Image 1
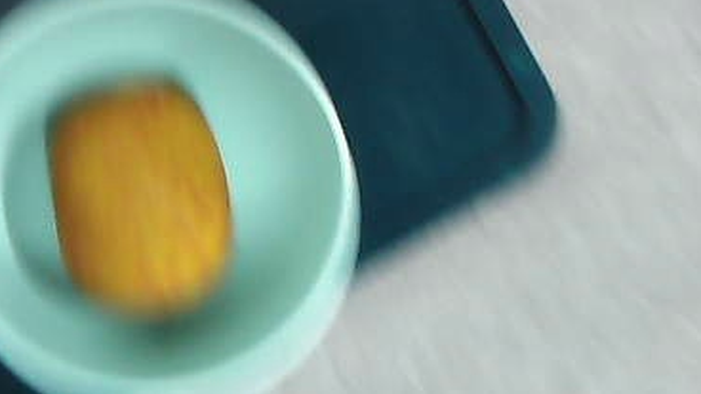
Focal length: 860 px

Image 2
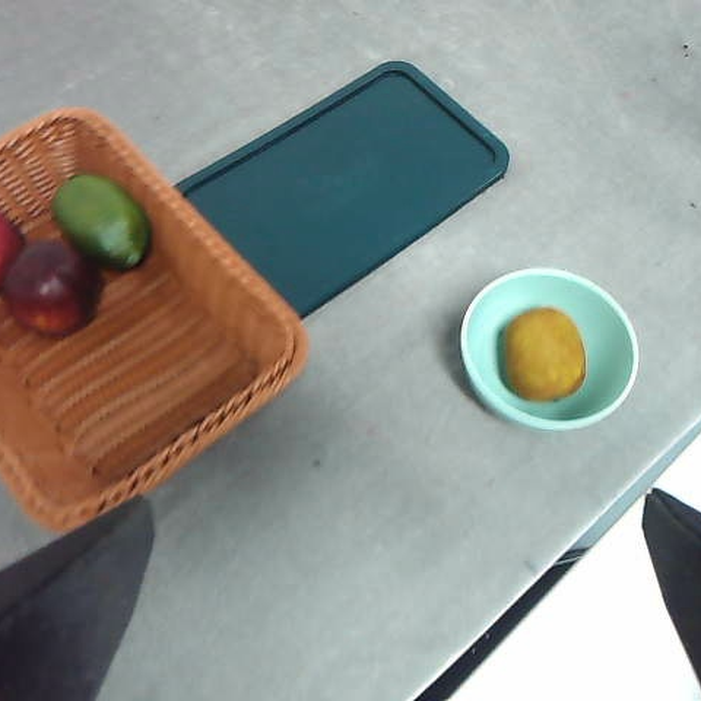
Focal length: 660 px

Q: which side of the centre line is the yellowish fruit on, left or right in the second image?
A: right
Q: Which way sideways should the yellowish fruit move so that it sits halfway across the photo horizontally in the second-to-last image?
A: right
